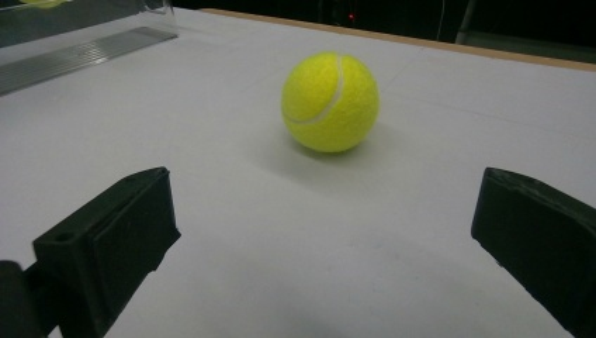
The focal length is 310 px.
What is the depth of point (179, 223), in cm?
17.5
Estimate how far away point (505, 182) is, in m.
0.080
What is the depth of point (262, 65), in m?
0.356
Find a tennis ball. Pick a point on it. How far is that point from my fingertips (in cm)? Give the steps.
Where the fingertips would meet: pixel (321, 186), depth ≈ 11.2 cm
Tennis ball: pixel (329, 93), depth ≈ 17.8 cm
Ahead = object depth − fingertip depth = 17.8 − 11.2 = 6.6 cm
Right of the fingertips ≈ 1.0 cm
Down from the fingertips ≈ -5.0 cm
Distance = √(ahead² + right² + down²) = √(6.6² + 1.0² + (-5.0)²) = 8.3 cm
